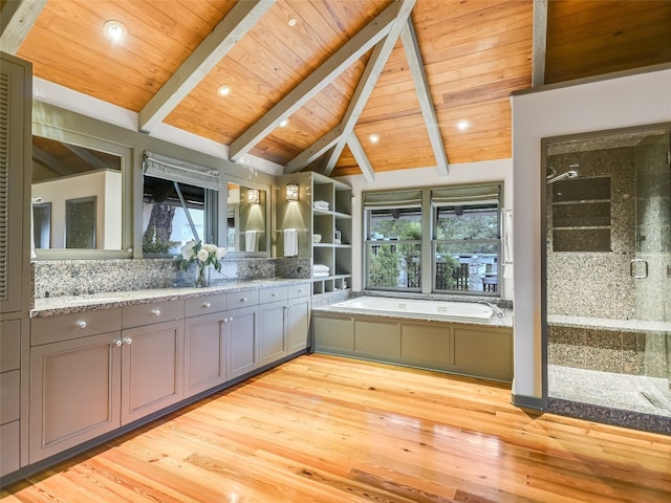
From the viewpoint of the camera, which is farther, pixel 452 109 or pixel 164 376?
pixel 452 109

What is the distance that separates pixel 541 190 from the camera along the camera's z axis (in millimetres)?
2789

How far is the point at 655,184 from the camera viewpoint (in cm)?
307

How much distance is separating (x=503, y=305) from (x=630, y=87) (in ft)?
8.61

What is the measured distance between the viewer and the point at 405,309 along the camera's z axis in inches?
178

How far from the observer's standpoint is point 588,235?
3.80 metres

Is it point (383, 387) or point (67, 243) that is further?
point (383, 387)

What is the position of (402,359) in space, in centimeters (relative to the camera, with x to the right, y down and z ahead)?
(73, 119, 388)

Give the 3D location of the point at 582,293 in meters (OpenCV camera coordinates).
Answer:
(2.68, 0.46, 3.83)

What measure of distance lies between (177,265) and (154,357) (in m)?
1.06

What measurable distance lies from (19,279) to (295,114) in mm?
2954

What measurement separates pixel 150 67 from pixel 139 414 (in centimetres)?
259

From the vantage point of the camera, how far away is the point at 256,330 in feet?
11.5

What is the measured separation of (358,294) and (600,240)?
3.01 meters

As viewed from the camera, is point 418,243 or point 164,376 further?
point 418,243

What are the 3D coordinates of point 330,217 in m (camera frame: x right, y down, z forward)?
(-0.07, -0.48, 4.99)

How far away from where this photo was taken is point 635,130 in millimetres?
2518

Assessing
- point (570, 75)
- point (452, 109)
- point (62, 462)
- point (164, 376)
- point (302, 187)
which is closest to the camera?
point (62, 462)

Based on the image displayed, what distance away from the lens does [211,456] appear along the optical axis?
215 centimetres

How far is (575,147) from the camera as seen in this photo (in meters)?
3.64

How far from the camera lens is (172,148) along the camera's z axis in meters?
3.36

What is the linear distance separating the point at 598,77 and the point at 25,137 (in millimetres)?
3731

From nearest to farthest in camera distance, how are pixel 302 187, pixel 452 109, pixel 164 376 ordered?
1. pixel 164 376
2. pixel 452 109
3. pixel 302 187
